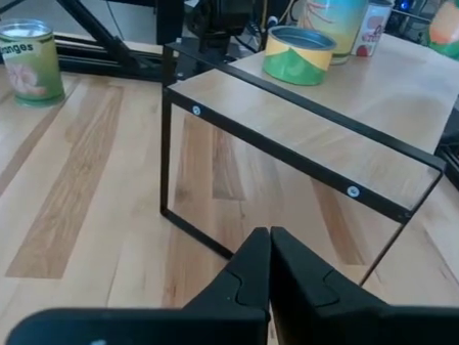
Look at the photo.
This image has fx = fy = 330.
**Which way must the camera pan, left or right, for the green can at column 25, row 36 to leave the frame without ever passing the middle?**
right

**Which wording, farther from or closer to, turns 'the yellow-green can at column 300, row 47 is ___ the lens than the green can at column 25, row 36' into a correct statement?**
closer to

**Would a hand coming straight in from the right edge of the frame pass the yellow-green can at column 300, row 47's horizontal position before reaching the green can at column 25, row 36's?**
yes

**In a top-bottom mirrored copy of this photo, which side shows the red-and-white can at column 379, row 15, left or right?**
right

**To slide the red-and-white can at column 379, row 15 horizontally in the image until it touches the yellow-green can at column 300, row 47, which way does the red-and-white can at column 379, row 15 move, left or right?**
left

